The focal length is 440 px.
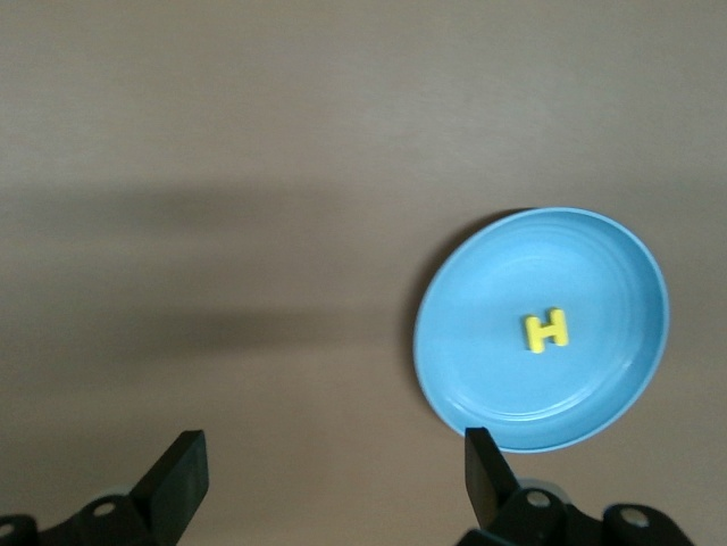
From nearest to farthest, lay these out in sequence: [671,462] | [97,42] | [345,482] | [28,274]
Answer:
1. [97,42]
2. [28,274]
3. [345,482]
4. [671,462]

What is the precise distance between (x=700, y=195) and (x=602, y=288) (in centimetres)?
10.5

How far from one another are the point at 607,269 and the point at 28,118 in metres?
0.426

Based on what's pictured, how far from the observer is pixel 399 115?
30.7 centimetres

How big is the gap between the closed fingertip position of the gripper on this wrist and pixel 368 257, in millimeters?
182

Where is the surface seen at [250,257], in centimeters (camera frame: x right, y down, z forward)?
(-8.5, -1.3, 32.2)

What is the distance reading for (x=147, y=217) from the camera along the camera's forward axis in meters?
0.310

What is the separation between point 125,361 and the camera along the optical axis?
13.12 inches

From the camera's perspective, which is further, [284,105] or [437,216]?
[437,216]

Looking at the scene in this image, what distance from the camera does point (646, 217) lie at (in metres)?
0.342

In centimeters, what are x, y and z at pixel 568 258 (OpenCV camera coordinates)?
(15.6, -1.3, 33.7)

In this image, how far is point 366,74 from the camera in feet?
0.982

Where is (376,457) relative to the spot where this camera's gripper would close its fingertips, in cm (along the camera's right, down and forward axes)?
(2.0, 9.6, 20.9)

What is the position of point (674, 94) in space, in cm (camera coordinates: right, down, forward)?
(22.7, -13.3, 32.1)

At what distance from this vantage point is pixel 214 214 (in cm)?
31.3

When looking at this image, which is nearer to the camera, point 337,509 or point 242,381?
point 242,381

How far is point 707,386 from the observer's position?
1.261ft

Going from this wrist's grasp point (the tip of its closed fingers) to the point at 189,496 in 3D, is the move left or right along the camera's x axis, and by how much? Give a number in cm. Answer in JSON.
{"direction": "left", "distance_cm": 4.3}

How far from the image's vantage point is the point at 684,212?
34.3 cm

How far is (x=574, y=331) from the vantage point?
1.158 ft

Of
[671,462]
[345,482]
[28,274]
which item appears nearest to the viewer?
[28,274]

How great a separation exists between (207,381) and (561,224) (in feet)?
0.969

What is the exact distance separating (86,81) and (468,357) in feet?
1.094

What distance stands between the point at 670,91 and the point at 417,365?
0.275 m

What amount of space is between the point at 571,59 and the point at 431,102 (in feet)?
0.345

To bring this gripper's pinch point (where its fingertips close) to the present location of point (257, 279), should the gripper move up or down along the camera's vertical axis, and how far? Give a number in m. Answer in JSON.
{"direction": "up", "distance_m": 0.057}

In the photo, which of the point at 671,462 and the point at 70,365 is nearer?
the point at 70,365
